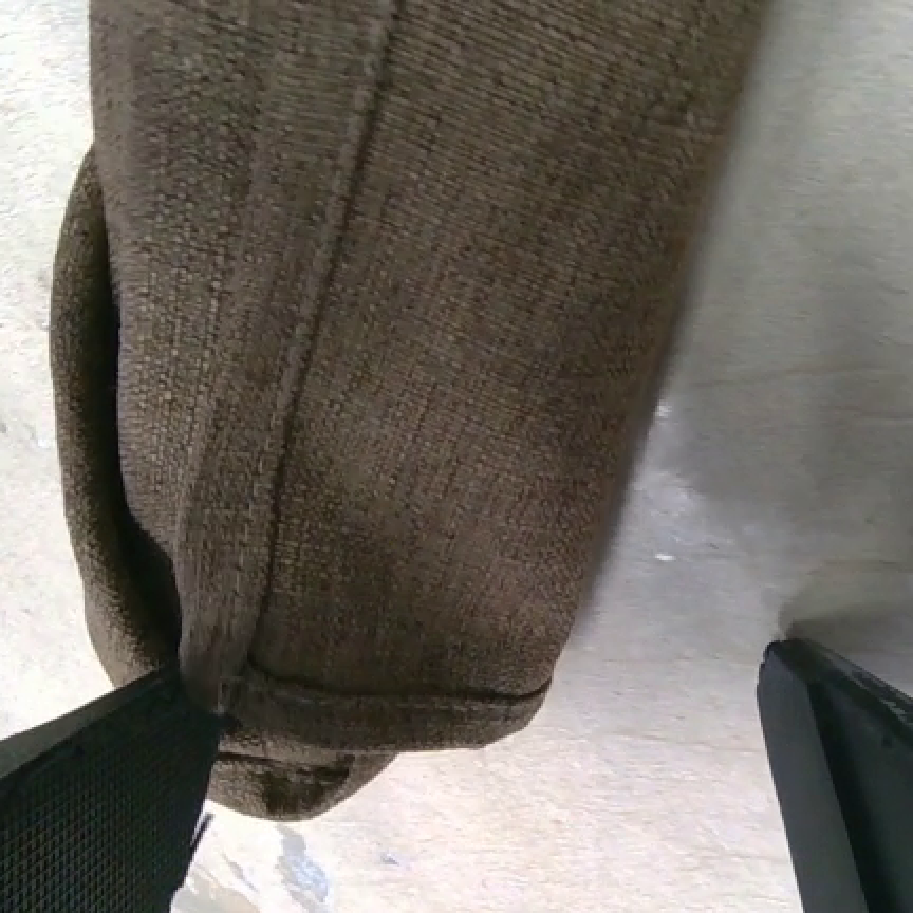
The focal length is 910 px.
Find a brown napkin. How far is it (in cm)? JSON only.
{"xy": [394, 184], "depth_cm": 10.8}
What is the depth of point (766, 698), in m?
0.15
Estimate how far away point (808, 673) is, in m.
0.14
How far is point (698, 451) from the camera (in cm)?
13.9
